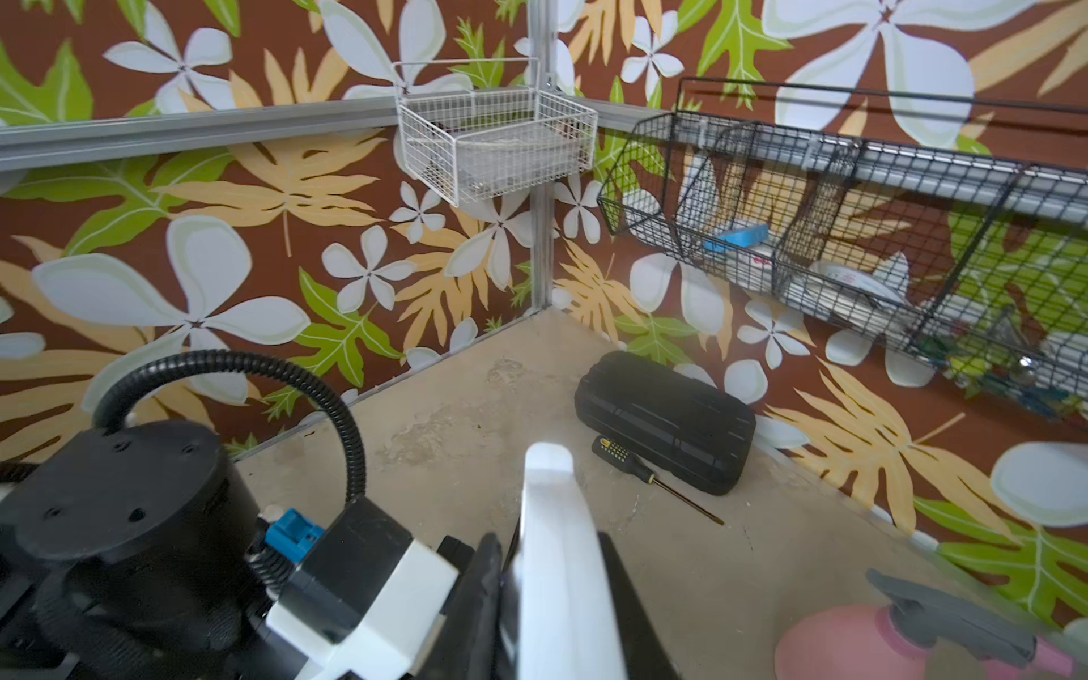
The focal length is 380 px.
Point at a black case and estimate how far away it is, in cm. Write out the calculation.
Position in the image: (685, 426)
Opposite edges: (645, 458), (686, 377)
Size in the image = √((686 - 645)² + (458 - 377)²) = 91 px
Actual size ≈ 13.8 cm
Depth = focal length × actual size / size in the image = 380 × 13.8 / 91 = 57.6 cm
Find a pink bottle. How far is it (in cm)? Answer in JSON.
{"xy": [851, 643], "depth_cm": 30.5}
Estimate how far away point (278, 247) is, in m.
0.532
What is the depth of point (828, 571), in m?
0.452
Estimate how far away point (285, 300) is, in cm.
56.9
